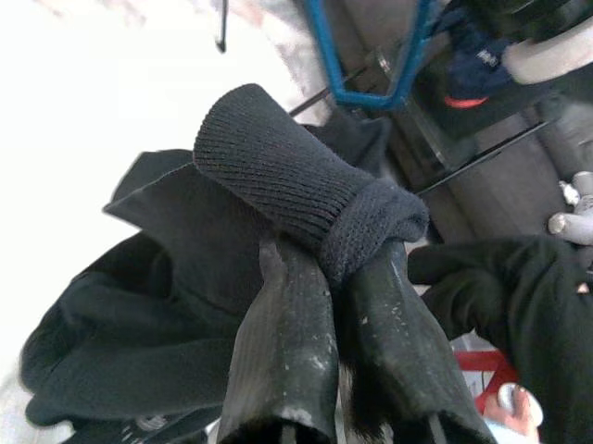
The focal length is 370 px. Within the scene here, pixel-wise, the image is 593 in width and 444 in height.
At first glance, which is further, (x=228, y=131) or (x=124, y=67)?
(x=124, y=67)

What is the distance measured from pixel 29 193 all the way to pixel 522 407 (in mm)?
886

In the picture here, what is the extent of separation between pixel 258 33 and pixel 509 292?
3.372 feet

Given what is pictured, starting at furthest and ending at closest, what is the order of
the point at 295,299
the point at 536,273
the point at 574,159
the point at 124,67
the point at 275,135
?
1. the point at 574,159
2. the point at 124,67
3. the point at 536,273
4. the point at 275,135
5. the point at 295,299

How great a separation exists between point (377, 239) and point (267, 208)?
1.04 inches

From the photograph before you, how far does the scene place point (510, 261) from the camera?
24.71 inches

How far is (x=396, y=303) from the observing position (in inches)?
2.39

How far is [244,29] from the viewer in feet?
3.69

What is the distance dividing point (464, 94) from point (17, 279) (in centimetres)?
98.2

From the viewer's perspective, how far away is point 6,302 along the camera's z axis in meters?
0.58

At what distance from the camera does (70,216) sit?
686 mm

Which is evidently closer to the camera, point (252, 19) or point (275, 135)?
point (275, 135)

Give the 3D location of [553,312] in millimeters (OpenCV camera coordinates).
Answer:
(404, 137, 567)

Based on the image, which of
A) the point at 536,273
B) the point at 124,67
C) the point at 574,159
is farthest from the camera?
the point at 574,159

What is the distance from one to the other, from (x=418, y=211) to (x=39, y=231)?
0.74 meters

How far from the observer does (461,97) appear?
0.86 metres

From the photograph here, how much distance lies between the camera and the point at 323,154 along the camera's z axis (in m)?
0.09

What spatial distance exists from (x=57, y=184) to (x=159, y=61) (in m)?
0.41

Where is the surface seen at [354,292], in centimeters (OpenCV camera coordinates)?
(1.0, 1.2, 6.5)

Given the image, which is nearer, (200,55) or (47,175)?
(47,175)

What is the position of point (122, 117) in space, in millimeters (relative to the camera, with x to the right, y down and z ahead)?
(-382, -239, 805)

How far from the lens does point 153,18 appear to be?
0.93 meters

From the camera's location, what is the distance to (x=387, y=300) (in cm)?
6.1
